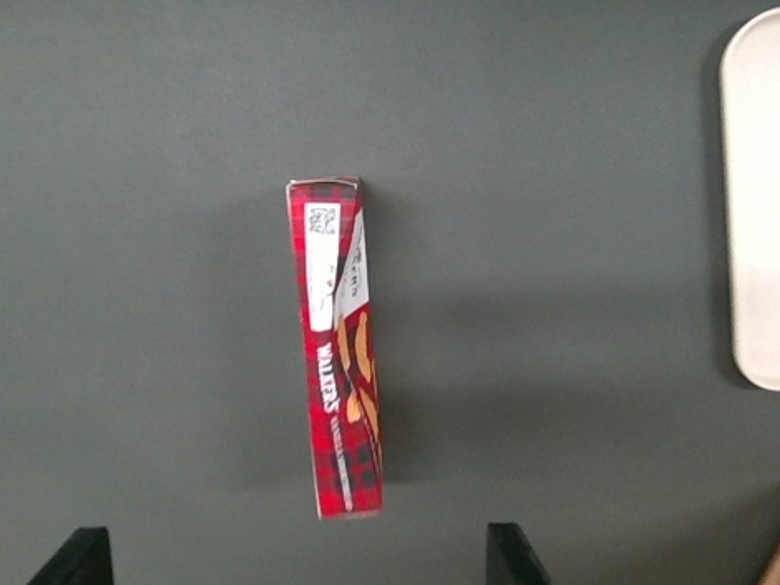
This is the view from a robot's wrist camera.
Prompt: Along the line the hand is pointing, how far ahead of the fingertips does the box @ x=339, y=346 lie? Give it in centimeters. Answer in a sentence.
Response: Ignoring sideways offset, the box @ x=339, y=346 is ahead of the fingertips along the gripper's axis by 22.8 centimeters.

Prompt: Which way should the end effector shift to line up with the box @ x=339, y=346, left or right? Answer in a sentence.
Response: With respect to the fingers, the box @ x=339, y=346 is located on the right.

